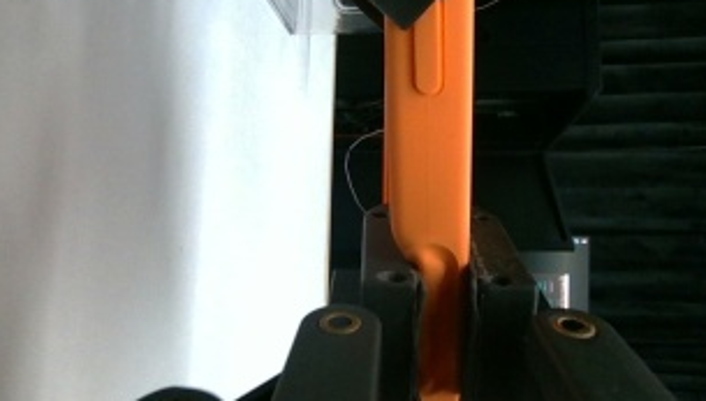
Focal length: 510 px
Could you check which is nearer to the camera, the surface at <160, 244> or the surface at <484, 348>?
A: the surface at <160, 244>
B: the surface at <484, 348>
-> B: the surface at <484, 348>
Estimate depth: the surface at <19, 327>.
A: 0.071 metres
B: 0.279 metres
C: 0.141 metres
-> C: 0.141 metres
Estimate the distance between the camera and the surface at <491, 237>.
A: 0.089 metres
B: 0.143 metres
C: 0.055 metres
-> A: 0.089 metres
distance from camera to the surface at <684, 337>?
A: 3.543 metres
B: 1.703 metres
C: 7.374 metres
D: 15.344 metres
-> B: 1.703 metres
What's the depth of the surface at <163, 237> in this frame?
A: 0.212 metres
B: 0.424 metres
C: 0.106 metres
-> A: 0.212 metres
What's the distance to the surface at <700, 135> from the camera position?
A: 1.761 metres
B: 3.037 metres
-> A: 1.761 metres
